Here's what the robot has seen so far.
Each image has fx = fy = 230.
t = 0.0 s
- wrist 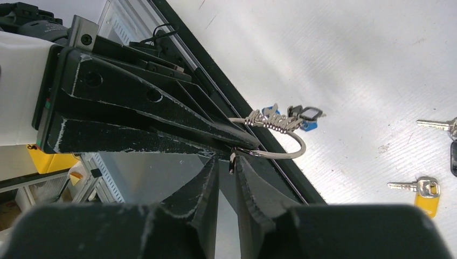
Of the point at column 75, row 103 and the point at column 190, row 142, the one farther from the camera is the point at column 190, row 142.
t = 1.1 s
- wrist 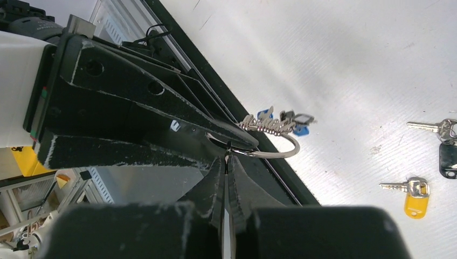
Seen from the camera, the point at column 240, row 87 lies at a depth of 41.3 centimeters.
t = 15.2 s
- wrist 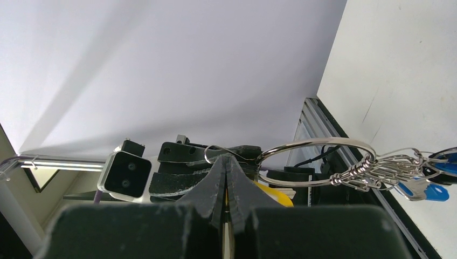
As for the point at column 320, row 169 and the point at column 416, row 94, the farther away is the point at column 320, row 169.
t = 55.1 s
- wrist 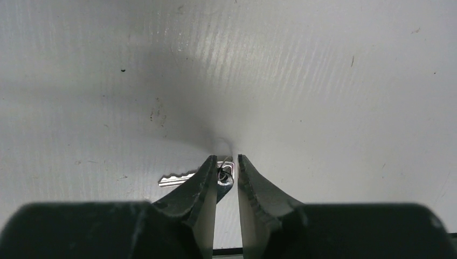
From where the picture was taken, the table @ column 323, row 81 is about 15.7 centimeters away.
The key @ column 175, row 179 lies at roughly 15.8 centimeters from the camera.
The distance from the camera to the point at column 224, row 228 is 18.9 centimeters.
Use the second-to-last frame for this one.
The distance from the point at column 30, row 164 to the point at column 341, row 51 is 97.5 centimeters.
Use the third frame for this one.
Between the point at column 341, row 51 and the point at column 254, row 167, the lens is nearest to the point at column 254, row 167.
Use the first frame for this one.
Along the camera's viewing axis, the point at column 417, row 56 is 28.3 centimeters out.
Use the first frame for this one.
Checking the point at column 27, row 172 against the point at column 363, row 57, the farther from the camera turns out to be the point at column 27, row 172.
